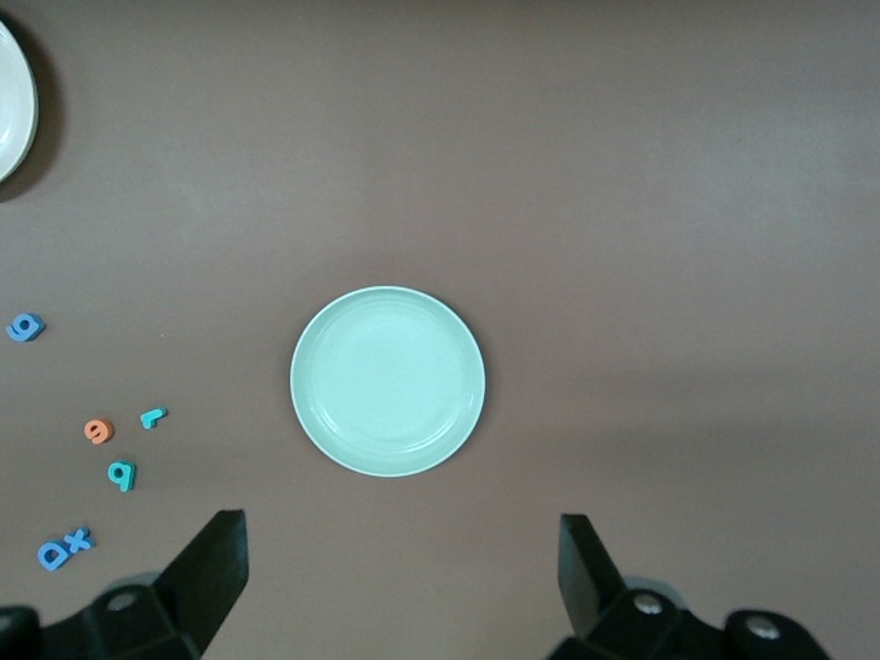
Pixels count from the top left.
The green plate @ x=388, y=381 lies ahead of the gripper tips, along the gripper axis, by three hundred ninety-four millimetres.
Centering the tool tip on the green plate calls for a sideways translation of forty-three millimetres to the left.
